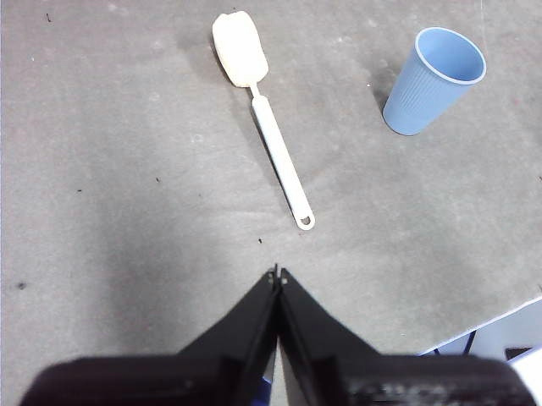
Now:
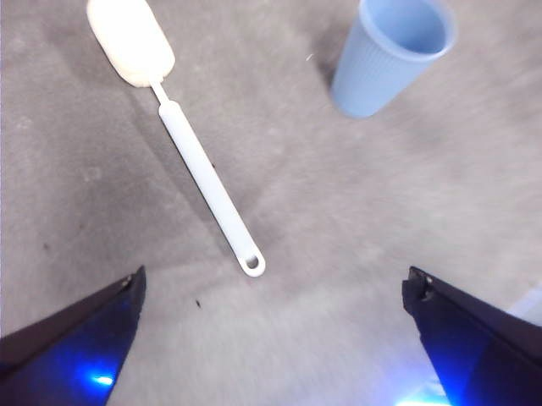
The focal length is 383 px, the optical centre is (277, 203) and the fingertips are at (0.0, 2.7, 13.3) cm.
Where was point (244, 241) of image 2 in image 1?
[302, 204]
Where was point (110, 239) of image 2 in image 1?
[203, 184]
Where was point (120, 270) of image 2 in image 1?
[207, 205]
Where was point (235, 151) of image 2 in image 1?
[301, 142]
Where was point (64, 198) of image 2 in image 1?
[175, 150]
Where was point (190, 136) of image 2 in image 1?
[273, 123]
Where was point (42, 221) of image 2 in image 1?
[158, 162]
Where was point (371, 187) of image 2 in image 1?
[407, 186]
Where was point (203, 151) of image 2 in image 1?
[280, 134]
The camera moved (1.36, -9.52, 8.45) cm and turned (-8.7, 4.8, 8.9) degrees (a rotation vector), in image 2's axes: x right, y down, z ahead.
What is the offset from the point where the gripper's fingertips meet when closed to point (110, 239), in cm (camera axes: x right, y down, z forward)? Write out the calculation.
Match in image 1: (203, 184)
Lens distortion: small
Without the rotation = (203, 184) rotated by (8.7, -4.8, -8.9) degrees = (161, 139)
Disparity in y = 139 - 239 = -100 px
Pixels from centre = 139 - 203 = -64 px
Depth = (focal length * move down - pixels from centre * move ahead) / disparity = (383 * (-9.52) - (-64) * 8.45) / (-100) = (-3646.16 - (-540.8)) / (-100) = -3105.36 / (-100) = 31.1 cm
Right of the camera ≈ -13.4 cm
Down from the camera ≈ 2.9 cm
Offset = (right, down, depth) - fingertips = (-13.4, 2.9, 31.1) - (0.0, 2.7, 13.3) = (-13.4, 0.2, 17.8) cm
Would the fingertips close on that exact spot? no
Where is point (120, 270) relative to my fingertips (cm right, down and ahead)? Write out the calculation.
Match in image 1: (207, 205)
Lens distortion: small
Without the rotation = (207, 205) rotated by (8.7, -4.8, -8.9) degrees = (169, 160)
Disparity in y = 160 - 270 = -110 px
Pixels from centre = 160 - 203 = -43 px
Depth = (focal length * move down - pixels from centre * move ahead) / disparity = (383 * (-9.52) - (-43) * 8.45) / (-110) = (-3646.16 - (-363.35)) / (-110) = -3282.81 / (-110) = 29.8 cm
Right of the camera ≈ -12.1 cm
Down from the camera ≈ 5.2 cm
Offset = (right, down, depth) - fingertips = (-12.1, 5.2, 29.8) - (0.0, 2.7, 13.3) = (-12.1, 2.5, 16.5) cm
Would the fingertips close on that exact spot? no
